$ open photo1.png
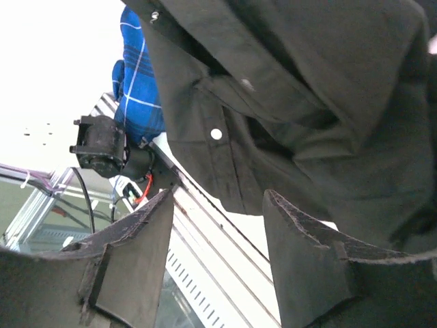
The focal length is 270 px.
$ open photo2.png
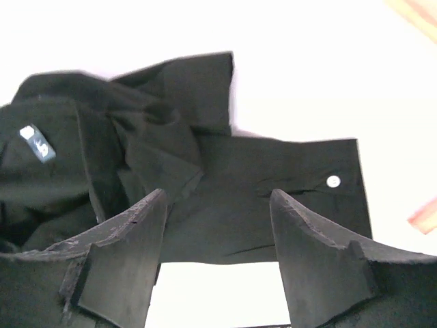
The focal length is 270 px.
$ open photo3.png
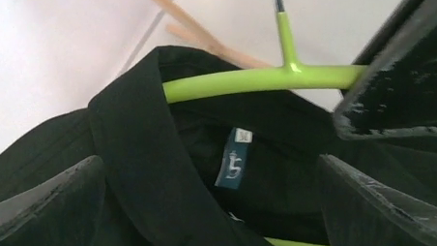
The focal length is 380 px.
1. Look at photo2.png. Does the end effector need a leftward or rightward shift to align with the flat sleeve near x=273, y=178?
Should be right.
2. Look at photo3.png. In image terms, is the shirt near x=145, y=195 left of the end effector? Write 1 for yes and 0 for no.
1
